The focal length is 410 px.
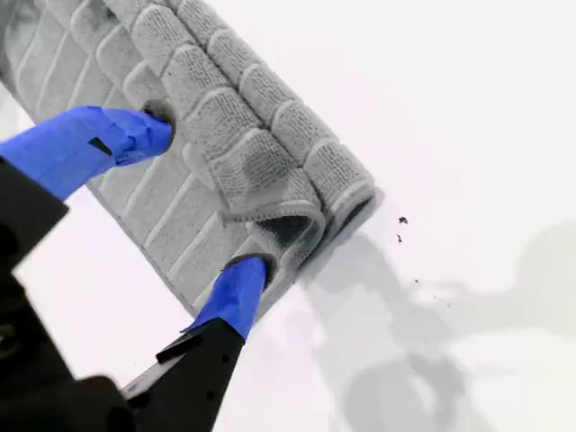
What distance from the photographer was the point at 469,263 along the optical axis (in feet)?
0.57

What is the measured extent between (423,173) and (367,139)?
28 millimetres

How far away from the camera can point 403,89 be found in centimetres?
17.1

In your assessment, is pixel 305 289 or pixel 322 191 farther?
pixel 305 289

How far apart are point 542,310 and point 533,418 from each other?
0.05 metres

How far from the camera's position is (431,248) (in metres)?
0.18

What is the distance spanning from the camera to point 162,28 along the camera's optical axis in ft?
0.50

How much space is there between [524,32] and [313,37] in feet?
0.28

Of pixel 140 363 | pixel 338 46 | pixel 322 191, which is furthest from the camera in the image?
pixel 140 363

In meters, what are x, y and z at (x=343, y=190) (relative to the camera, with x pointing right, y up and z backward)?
(0.018, 0.009, -0.141)

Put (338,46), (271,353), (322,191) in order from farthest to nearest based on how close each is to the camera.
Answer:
(271,353), (338,46), (322,191)

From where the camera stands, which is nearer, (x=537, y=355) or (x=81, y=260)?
(x=537, y=355)

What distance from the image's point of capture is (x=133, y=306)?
0.921ft

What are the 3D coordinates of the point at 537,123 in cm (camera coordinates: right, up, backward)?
(9.2, 3.4, -15.2)

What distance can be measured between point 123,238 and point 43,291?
0.12 meters

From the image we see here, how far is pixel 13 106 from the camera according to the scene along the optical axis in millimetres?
317

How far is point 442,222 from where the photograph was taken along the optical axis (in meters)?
0.17

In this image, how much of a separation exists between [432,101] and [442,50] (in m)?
0.02

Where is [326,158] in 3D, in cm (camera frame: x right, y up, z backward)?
(1.2, 2.0, -14.3)

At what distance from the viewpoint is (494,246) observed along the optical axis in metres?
0.17

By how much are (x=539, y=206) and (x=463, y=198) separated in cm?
2.7

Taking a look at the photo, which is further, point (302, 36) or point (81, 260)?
point (81, 260)

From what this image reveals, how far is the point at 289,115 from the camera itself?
0.15m
